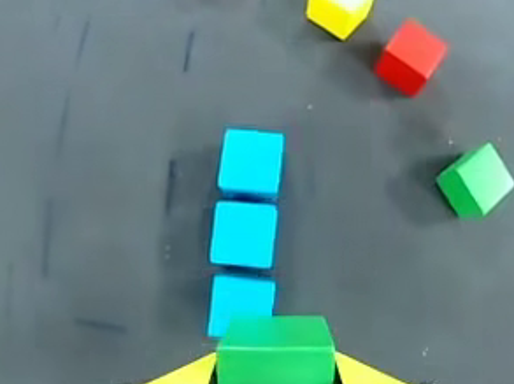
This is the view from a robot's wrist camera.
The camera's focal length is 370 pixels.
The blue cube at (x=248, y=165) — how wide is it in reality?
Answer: about 3 cm
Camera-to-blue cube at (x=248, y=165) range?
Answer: about 18 cm
